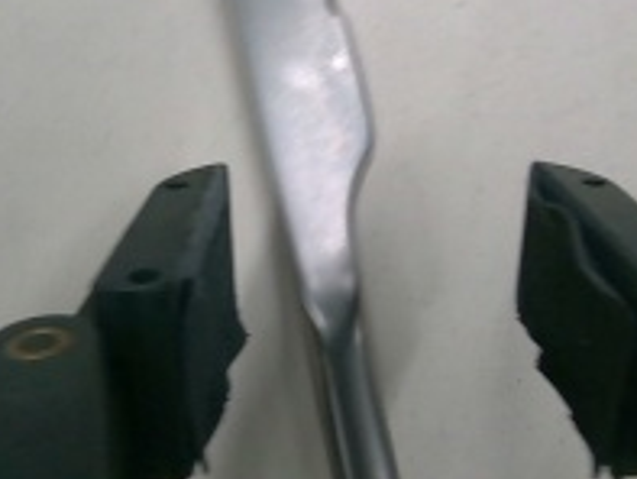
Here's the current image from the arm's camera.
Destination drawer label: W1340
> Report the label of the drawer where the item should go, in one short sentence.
The item should go in the drawer labelled W1340.
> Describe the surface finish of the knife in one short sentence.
The knife has a smooth, shiny, plain metal finish.
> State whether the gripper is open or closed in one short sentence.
The gripper is open.
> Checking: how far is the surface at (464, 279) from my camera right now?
About 5.2 in from the camera.
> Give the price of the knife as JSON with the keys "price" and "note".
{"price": null, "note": "The photo can't show what the knife costs."}
